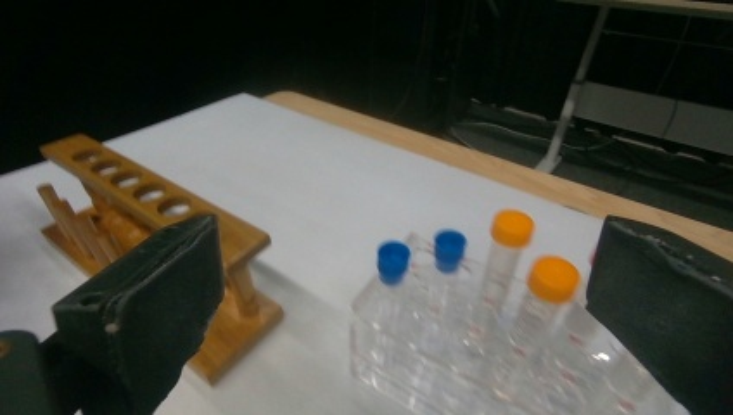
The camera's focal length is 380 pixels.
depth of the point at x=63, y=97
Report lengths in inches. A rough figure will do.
Roughly 26 inches.
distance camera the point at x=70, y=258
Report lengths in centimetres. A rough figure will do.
Around 32 centimetres.
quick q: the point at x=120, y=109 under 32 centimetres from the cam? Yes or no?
No.
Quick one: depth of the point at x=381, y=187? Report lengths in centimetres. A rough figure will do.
That's 44 centimetres.
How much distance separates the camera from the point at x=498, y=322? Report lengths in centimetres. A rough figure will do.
21 centimetres or so.
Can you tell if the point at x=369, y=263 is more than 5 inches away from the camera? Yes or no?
Yes.
